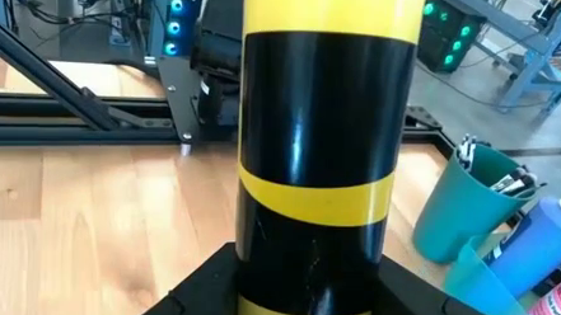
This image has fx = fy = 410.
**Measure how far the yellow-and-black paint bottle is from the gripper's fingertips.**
About 43 mm.

